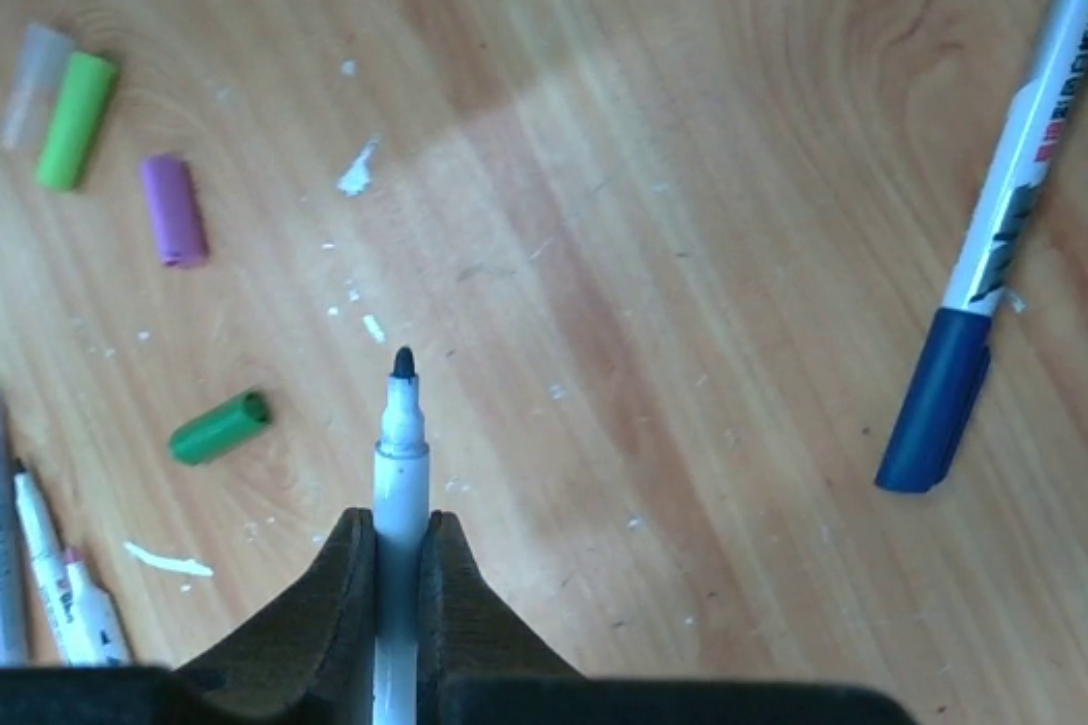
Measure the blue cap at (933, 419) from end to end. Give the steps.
Actual size: about 4.0 cm
Endpoints: (907, 491), (972, 314)
Size in the image = sqrt((972 - 907)^2 + (491 - 314)^2) = 189 px
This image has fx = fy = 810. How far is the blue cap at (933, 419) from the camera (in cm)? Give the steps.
Distance from the camera = focal length * actual size / size in the image = 810 * 4.0 / 189 = 17.1 cm
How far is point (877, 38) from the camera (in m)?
0.177
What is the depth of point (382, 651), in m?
0.128
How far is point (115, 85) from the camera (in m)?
0.243
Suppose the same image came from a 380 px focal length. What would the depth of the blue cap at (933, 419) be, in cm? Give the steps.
Distance from the camera = focal length * actual size / size in the image = 380 * 4.0 / 189 = 8.0 cm
